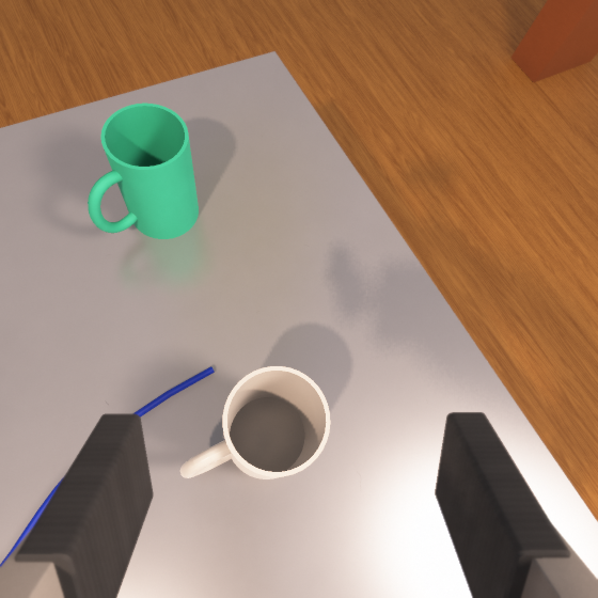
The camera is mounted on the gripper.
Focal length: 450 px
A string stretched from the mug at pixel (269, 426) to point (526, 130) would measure 59 in.
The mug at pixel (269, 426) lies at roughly 16 in from the camera.
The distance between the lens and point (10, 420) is 15 in.
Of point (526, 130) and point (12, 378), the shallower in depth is point (12, 378).
